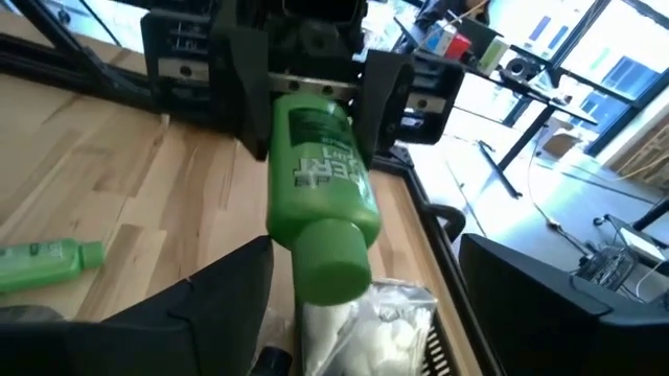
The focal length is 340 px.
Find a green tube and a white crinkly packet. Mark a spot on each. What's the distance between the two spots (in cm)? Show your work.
Green tube: pixel (43, 260), depth ≈ 27.3 cm
White crinkly packet: pixel (372, 324), depth ≈ 30.5 cm
Gap across the image ≈ 27.8 cm
Depth gap = 30.5 - 27.3 = 3.2 cm
Straight-line distance = sqrt(gap across the image^2 + depth gap^2) = sqrt(27.8^2 + 3.2^2) = 28.0 cm
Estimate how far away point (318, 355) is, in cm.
26.9
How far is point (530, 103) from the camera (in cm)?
381.4
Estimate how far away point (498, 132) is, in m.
3.88
